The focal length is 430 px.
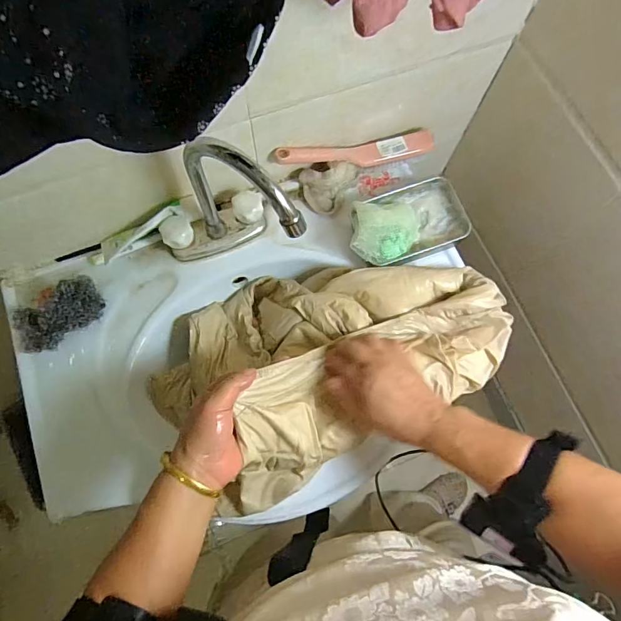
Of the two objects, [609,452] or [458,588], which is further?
[609,452]

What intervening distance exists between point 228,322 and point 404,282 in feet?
0.839

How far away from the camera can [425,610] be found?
0.225 m

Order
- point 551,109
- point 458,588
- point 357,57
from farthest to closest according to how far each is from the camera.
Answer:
point 551,109 → point 357,57 → point 458,588

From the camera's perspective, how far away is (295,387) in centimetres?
45.5

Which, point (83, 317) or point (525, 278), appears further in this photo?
point (525, 278)

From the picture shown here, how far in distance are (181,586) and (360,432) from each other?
0.730ft

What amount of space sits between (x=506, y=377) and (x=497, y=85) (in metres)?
0.549

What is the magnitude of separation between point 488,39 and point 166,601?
2.193 ft

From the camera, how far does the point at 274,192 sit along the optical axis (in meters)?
0.400

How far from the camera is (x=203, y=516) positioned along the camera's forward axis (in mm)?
360

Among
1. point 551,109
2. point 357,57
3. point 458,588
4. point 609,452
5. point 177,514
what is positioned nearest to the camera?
point 458,588

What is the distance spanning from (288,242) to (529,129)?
0.376m

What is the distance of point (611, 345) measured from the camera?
591mm

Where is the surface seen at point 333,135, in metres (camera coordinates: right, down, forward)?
(0.030, -0.232, 0.567)

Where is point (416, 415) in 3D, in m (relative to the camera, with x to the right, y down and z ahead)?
(0.100, 0.099, 0.404)

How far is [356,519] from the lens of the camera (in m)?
1.075

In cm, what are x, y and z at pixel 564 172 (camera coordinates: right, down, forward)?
(33.8, -18.4, 56.9)

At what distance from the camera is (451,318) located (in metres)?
0.522

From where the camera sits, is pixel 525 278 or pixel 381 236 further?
pixel 525 278

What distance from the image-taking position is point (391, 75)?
522mm

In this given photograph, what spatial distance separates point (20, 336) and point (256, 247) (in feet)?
1.071

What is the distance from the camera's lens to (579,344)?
0.655 m
